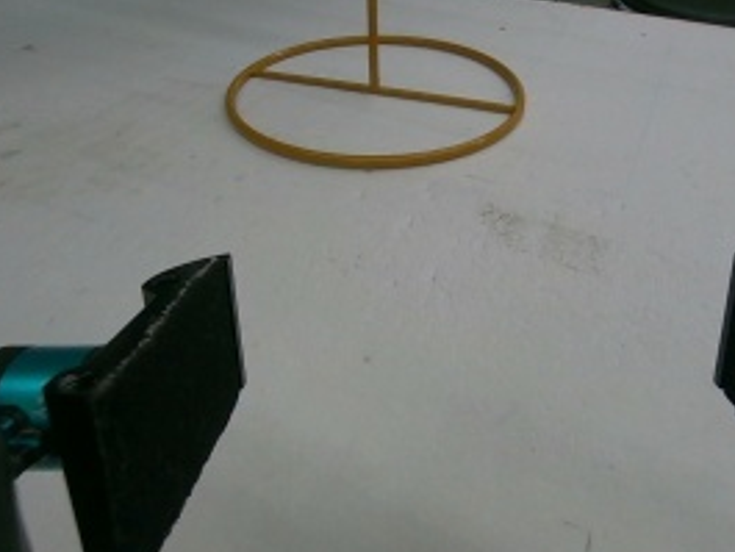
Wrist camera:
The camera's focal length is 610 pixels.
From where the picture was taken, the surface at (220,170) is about 26.8 cm away.
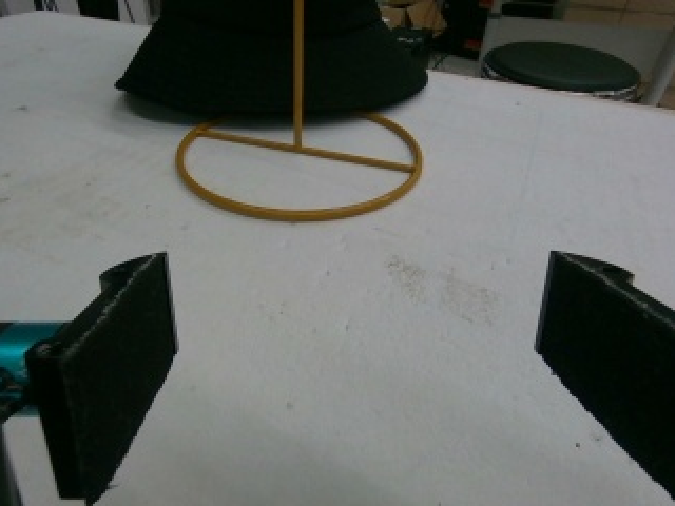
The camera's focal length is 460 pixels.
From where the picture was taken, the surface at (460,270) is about 21.7 cm away.
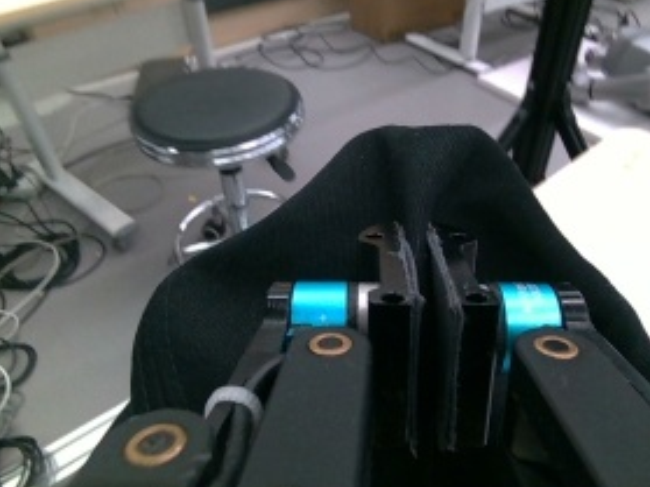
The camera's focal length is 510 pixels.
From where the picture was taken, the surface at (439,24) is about 242.5 cm away.
